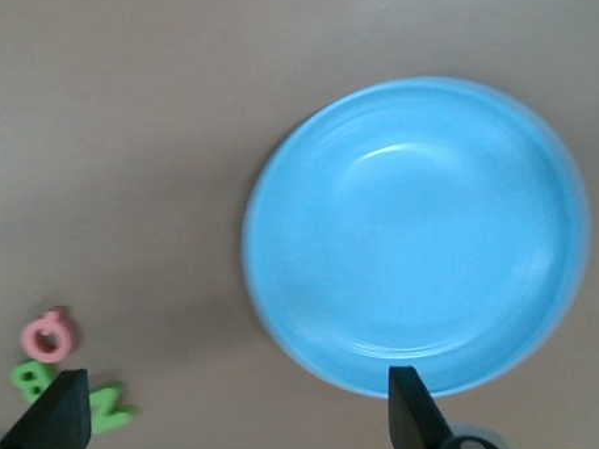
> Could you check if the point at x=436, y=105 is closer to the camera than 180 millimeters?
No
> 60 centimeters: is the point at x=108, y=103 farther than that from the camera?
No
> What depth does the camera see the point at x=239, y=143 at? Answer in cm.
31.4 centimeters from the camera.
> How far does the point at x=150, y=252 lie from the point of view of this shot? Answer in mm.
It's about 331 millimeters away.
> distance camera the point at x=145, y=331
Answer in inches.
Estimated at 13.6 inches.
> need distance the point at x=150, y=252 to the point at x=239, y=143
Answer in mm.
approx 93 millimeters
